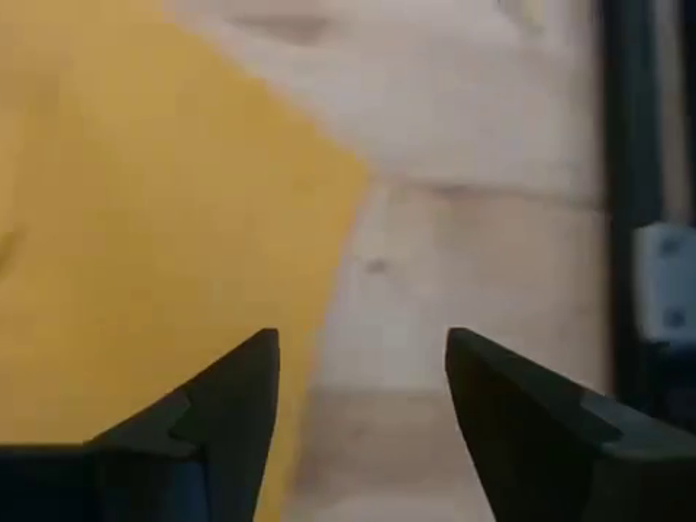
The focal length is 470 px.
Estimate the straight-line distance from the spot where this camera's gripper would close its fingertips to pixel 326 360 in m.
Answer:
0.07

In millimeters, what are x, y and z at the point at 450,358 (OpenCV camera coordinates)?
(22, 22, 105)

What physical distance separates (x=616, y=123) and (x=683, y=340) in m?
0.10

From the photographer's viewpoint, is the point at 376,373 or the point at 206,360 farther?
the point at 376,373

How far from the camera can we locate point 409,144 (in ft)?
0.67

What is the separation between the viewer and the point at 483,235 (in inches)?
8.25

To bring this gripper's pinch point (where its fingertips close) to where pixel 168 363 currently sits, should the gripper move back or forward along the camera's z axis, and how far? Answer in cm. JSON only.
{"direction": "forward", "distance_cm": 4.7}

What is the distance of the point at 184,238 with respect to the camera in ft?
0.55

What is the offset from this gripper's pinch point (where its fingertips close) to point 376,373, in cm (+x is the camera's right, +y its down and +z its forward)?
(0.8, 2.4, 7.4)

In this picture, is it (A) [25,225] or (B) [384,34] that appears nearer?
(A) [25,225]

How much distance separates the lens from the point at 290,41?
0.20m

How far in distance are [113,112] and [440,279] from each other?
142 mm

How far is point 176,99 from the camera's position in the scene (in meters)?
0.17

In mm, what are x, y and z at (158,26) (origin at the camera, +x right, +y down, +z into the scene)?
(-73, -91, 177)

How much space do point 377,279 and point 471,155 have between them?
0.07 metres

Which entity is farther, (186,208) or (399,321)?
(399,321)

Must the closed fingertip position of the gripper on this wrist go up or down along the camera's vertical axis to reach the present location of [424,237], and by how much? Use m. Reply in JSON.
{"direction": "up", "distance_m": 0.030}

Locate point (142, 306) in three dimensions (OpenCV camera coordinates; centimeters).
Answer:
(-7.1, 1.6, 15.7)

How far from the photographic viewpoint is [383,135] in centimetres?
20.2

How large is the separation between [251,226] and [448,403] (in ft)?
0.34

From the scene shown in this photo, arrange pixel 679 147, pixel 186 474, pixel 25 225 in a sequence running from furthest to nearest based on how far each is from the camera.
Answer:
pixel 679 147 > pixel 25 225 > pixel 186 474

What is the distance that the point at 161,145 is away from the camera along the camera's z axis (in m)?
0.17

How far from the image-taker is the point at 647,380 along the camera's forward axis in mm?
199

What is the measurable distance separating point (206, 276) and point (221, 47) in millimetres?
92

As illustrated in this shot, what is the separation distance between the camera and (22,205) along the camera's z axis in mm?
150

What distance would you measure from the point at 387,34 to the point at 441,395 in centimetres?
15.7

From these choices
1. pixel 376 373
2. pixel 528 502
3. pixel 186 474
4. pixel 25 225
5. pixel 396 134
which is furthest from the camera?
pixel 396 134
